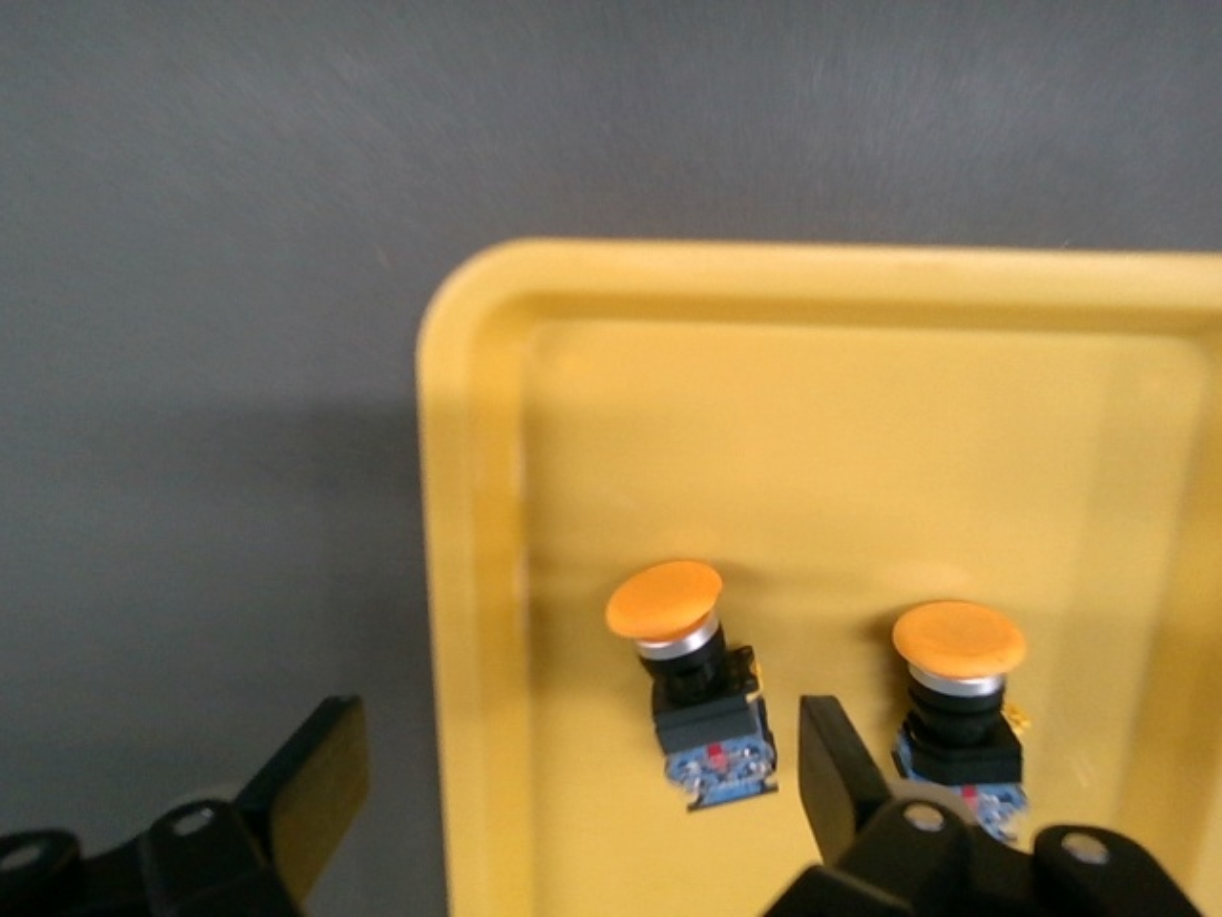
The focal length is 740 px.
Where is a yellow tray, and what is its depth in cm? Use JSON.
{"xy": [871, 430], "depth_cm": 23.9}
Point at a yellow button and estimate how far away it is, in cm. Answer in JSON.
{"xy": [659, 602], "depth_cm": 23.6}
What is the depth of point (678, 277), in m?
0.21
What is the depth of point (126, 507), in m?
0.28
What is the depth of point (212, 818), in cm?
10.6
